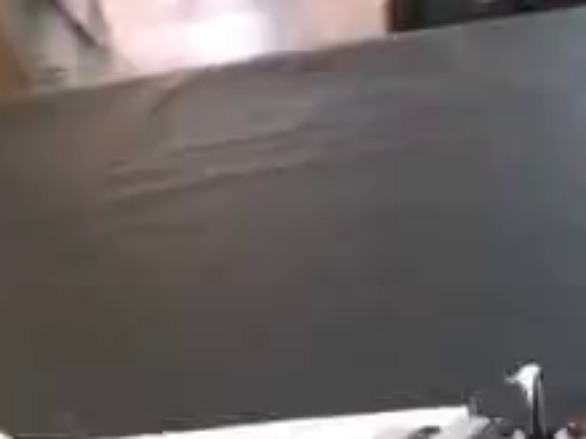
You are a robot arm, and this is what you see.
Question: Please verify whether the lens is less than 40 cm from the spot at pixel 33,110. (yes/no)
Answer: no

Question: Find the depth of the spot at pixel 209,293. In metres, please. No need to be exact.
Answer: 0.33

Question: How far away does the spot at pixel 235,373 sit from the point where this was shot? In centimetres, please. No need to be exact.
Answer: 29

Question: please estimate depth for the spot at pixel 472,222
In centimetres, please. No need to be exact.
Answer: 32

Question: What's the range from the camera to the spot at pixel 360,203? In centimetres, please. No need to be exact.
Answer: 36

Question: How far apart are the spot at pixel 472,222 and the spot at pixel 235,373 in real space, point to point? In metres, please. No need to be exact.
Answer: 0.10

